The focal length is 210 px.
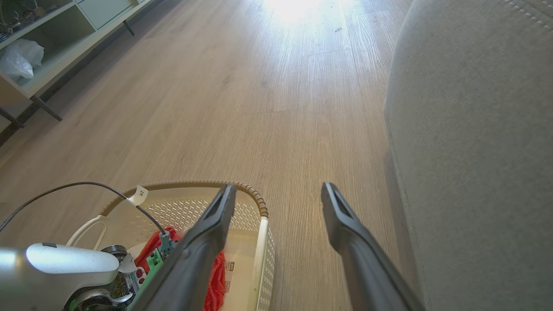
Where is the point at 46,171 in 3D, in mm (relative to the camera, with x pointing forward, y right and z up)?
(755, -844, -54)

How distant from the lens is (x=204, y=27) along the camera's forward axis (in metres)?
1.281

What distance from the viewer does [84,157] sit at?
74.2 centimetres

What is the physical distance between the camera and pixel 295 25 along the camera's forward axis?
98.9 centimetres

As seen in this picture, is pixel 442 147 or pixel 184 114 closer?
pixel 442 147

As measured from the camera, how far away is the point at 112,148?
73.1 centimetres

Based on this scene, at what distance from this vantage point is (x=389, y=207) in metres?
0.398

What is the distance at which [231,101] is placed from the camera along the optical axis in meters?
0.727

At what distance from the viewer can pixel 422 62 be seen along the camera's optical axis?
22.6 centimetres

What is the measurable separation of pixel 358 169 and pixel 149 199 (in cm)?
40.1

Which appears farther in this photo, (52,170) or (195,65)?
(195,65)

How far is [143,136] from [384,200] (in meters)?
0.751

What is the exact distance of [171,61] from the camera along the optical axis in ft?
3.500

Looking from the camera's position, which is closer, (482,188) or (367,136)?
(482,188)

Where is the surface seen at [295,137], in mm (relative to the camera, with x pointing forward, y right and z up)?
(559, 50, 49)

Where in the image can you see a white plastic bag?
(19, 58)

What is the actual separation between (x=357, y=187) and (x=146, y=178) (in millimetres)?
553

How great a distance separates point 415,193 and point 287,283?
249 millimetres
